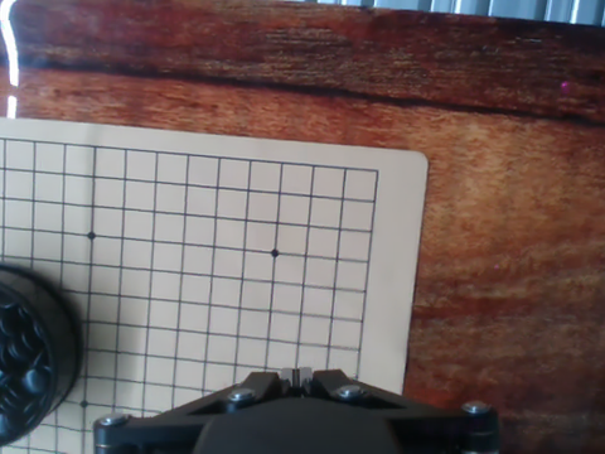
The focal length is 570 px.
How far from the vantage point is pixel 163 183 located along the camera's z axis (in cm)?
43.0

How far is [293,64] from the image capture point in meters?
0.411

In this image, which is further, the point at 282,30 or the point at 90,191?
the point at 90,191

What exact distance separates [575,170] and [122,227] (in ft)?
1.101

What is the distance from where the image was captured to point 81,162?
433mm

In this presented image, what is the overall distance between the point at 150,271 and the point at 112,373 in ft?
0.294

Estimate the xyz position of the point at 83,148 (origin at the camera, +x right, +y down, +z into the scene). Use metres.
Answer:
(-0.165, -0.059, 0.431)

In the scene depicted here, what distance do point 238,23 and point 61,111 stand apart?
149 mm

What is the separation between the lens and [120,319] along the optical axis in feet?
1.471

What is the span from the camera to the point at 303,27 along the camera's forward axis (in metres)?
0.407

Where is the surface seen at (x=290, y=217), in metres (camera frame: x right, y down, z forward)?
(-0.009, -0.007, 0.426)

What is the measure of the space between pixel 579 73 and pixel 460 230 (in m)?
0.135

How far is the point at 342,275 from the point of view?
0.429 m

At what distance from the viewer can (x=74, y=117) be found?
429 millimetres

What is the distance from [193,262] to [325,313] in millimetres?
108

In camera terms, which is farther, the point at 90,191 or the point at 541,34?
the point at 90,191

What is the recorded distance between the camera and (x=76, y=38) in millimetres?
421

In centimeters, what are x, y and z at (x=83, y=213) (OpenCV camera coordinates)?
(-16.7, -1.0, 43.8)

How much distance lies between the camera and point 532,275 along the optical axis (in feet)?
1.373

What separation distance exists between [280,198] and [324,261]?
58mm

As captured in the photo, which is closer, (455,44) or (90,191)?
(455,44)
